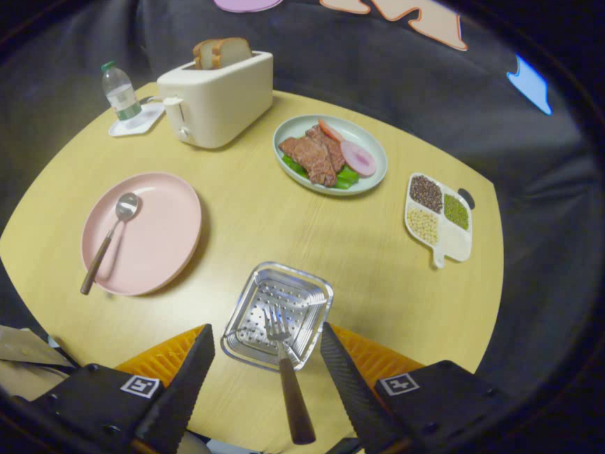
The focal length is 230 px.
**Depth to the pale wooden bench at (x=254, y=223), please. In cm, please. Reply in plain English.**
It's about 32.0 centimeters away.

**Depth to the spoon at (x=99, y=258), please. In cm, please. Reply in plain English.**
It's about 21.9 centimeters away.

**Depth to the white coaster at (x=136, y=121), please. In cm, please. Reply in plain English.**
It's about 37.9 centimeters away.

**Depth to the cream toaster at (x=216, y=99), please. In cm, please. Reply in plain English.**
It's about 27.0 centimeters away.

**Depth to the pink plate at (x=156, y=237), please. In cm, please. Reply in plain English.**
It's about 28.1 centimeters away.

